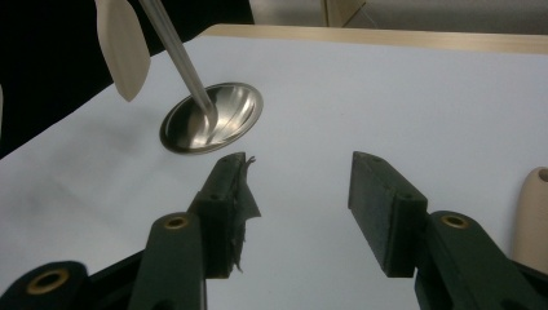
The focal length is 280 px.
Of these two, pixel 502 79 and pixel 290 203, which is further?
pixel 502 79

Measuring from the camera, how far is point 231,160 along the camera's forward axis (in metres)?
0.097

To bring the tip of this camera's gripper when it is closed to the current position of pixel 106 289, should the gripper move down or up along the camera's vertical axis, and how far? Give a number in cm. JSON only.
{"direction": "down", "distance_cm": 2.3}

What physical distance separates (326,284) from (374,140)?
153mm

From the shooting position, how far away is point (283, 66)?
0.431 metres

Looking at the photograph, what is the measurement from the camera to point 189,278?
0.170ft

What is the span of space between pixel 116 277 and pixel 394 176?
2.97 inches

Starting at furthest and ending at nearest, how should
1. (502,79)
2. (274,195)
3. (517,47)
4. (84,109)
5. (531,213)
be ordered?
(84,109) → (517,47) → (502,79) → (274,195) → (531,213)

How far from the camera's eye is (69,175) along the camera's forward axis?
368 mm

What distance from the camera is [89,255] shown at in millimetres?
275

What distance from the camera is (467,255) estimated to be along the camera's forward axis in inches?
2.23

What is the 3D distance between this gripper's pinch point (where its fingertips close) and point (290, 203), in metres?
0.153

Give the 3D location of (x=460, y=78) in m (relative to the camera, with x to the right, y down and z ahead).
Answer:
(0.217, -0.089, 0.323)

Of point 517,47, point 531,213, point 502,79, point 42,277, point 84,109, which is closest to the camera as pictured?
point 42,277

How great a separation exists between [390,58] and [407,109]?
10.9 centimetres

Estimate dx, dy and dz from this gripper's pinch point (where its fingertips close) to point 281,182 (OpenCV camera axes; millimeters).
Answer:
(-1, 21, 168)

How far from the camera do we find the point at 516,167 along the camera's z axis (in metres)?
0.231

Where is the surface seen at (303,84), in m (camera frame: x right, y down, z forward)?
(0.041, -0.097, 0.386)

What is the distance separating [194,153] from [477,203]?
28.5 centimetres

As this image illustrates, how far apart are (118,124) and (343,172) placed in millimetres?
347

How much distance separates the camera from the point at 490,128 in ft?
0.866

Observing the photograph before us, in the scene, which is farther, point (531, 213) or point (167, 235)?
point (531, 213)

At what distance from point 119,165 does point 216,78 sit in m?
0.199

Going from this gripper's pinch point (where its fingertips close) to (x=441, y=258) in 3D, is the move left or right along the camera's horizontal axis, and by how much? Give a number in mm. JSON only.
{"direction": "right", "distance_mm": 27}

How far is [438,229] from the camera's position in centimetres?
6.5

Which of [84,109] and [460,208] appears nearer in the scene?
[460,208]

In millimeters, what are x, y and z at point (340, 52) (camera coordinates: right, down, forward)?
(101, -154, 420)
